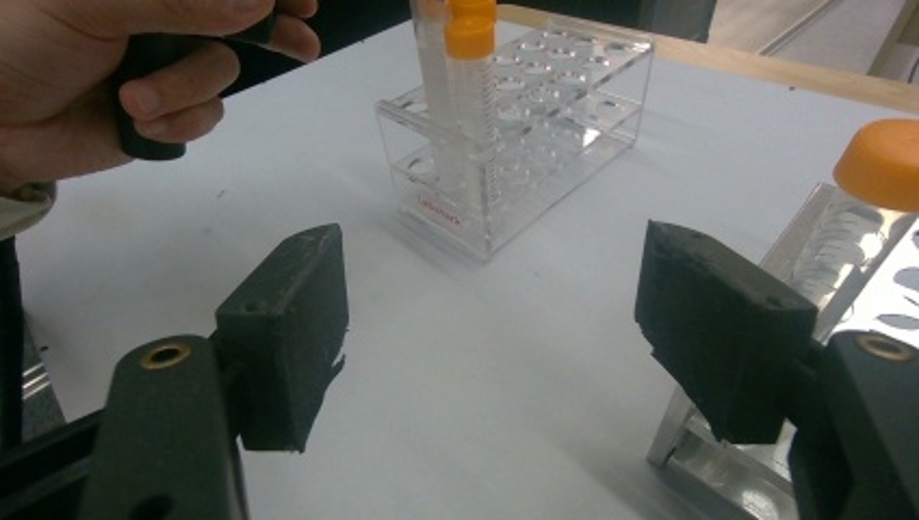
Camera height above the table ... 0.188m.
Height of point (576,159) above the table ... 0.021m.
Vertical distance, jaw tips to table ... 0.102m.
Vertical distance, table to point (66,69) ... 0.131m.
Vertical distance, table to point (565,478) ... 0.000m.
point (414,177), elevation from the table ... 0.032m.
